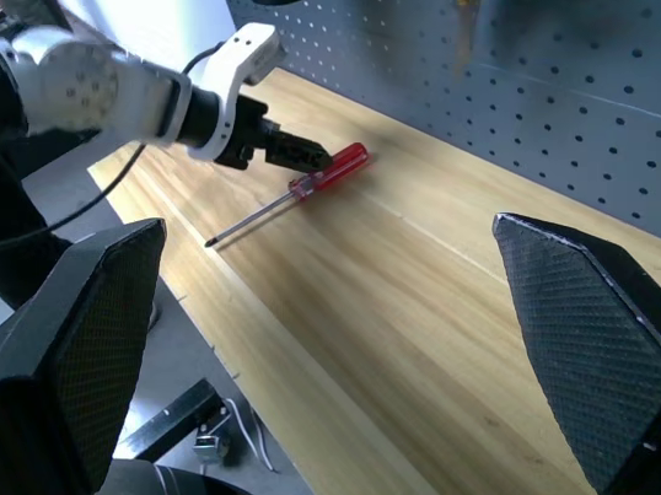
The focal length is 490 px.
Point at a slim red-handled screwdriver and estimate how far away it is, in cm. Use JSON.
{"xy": [354, 157], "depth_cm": 47.6}
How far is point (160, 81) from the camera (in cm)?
34.3
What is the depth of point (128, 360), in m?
0.081
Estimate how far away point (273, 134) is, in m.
0.421
